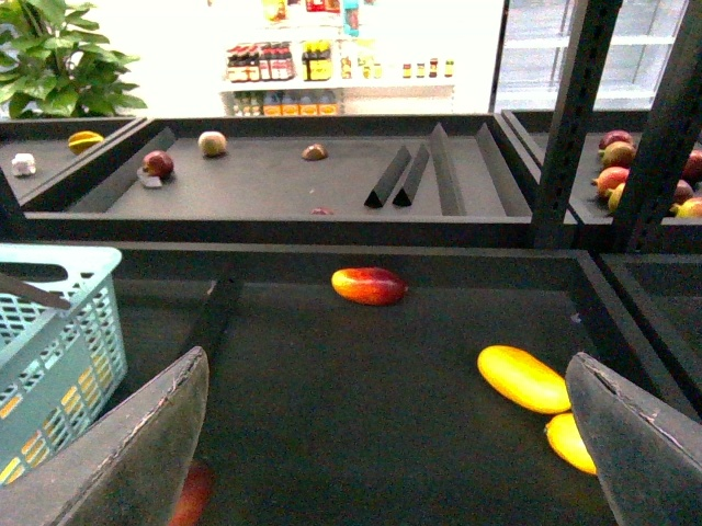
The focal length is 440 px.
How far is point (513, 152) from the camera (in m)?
1.142
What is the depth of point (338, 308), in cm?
76.8
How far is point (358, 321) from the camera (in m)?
0.736
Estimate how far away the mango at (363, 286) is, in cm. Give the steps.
True span ≈ 13.2 cm
Endpoints: (332, 286), (407, 286)
Apparent span = 407 - 332 = 75 px
Depth = focal length · true span / apparent span = 440 · 13.2 / 75 = 77.4 cm
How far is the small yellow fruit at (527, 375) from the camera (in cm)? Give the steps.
True span ≈ 6.4 cm
Endpoints: (511, 400), (538, 360)
Apparent span = √((538 - 511)² + (400 - 360)²) = 48 px
Depth = focal length · true span / apparent span = 440 · 6.4 / 48 = 58.7 cm
